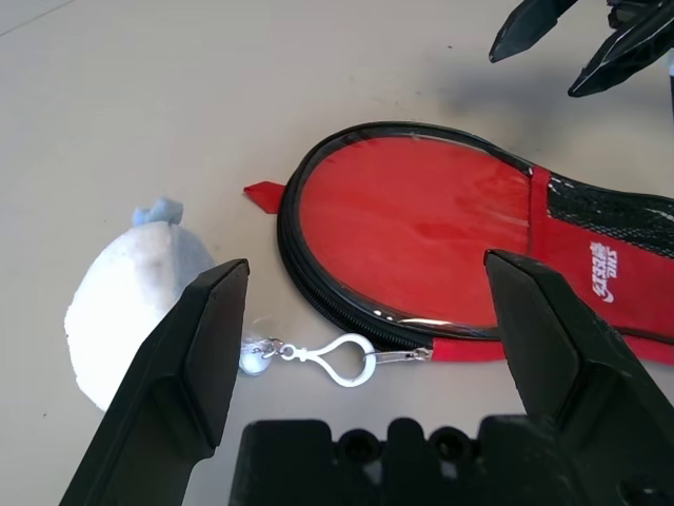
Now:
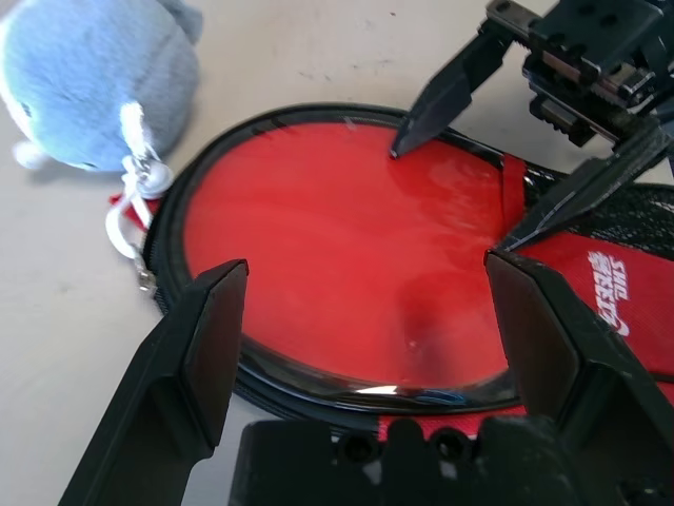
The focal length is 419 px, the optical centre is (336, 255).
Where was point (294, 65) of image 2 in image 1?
[373, 95]
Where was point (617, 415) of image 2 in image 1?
on the gripper
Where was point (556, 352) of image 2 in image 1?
on the gripper
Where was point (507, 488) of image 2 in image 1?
on the gripper
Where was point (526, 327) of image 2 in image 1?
on the gripper
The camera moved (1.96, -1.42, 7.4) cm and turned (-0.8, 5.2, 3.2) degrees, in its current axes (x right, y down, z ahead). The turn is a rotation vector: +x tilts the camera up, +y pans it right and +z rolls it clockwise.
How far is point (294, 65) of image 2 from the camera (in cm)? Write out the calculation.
Same point in image 1: (373, 95)
Lens distortion: small
With the camera's turn undone = (373, 95) rotated by (0.8, -5.2, -3.2) degrees = (326, 88)
Parallax in x = 326 − 294 = 32 px
Pixels from centre = 326 − 336 = -10 px
Depth = (focal length × move right − pixels from centre × move ahead) / parallax = (419 × 1.96 − (-10) × 7.4) / 32 = (821.24 − (-74)) / 32 = 895.24 / 32 = 28.0 cm
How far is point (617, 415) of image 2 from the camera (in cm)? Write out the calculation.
Same point in image 1: it moves with the camera, so can't triangulate
Estimated depth ≈ 7.5 cm
